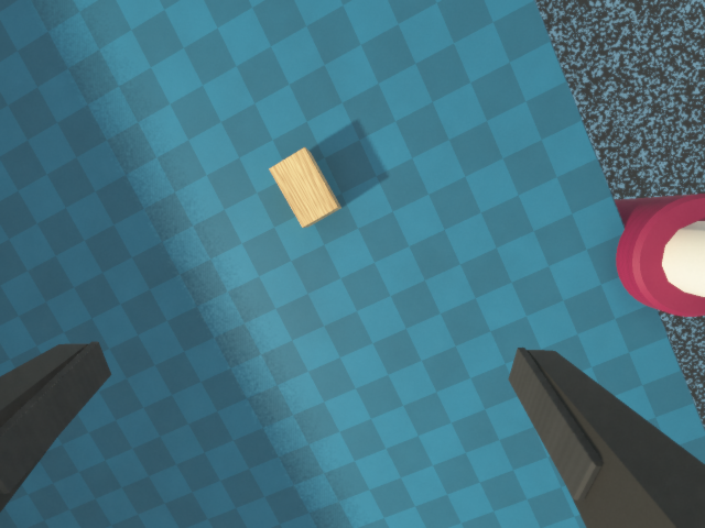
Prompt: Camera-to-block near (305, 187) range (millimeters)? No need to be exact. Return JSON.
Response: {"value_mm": 250}

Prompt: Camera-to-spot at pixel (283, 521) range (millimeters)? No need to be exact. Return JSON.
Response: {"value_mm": 318}

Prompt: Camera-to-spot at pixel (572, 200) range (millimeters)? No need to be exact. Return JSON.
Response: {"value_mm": 263}

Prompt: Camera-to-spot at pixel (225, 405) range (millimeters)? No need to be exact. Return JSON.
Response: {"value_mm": 306}

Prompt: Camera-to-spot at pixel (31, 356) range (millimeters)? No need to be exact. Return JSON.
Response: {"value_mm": 311}

